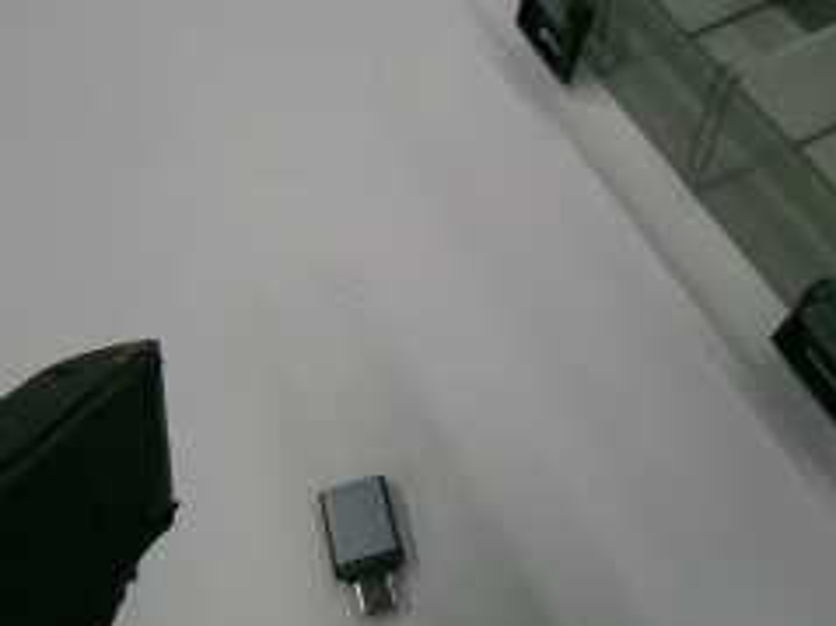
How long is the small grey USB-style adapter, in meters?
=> 0.026 m
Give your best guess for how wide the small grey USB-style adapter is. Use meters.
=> 0.013 m
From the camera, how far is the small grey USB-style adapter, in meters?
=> 0.153 m
